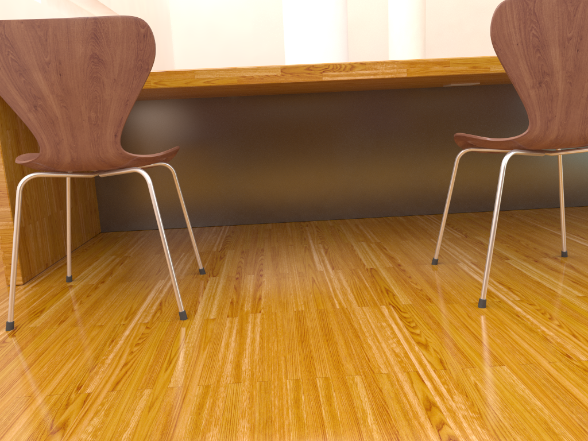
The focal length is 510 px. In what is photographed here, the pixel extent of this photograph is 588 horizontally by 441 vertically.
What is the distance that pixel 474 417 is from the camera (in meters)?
0.78

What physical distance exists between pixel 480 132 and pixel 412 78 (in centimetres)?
83

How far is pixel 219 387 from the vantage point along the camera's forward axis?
90cm

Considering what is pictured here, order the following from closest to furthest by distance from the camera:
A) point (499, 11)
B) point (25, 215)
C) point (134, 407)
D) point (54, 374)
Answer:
1. point (134, 407)
2. point (54, 374)
3. point (499, 11)
4. point (25, 215)

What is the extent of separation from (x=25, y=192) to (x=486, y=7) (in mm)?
7551

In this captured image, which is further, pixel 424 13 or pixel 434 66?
pixel 424 13

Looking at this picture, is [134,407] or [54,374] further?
[54,374]

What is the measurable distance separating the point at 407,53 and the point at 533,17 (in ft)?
16.6

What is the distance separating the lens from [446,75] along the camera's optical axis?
1.48 metres

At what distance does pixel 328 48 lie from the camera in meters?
3.24

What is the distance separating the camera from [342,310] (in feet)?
4.01

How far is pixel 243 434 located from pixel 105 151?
0.72m

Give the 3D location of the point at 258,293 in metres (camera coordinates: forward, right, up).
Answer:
(1.38, -0.10, -0.20)

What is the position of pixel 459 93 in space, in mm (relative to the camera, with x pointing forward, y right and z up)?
(2202, 714, 550)

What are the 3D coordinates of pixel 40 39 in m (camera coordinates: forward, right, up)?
(1.08, -0.54, 0.38)

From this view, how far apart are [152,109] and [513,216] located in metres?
1.61

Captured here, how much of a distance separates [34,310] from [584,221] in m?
1.97

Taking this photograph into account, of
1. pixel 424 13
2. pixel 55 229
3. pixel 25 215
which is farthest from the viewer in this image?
pixel 424 13

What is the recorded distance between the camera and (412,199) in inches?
90.0

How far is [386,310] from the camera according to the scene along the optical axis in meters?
1.21

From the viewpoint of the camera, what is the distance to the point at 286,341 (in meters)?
1.07

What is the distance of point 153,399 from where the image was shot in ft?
2.86
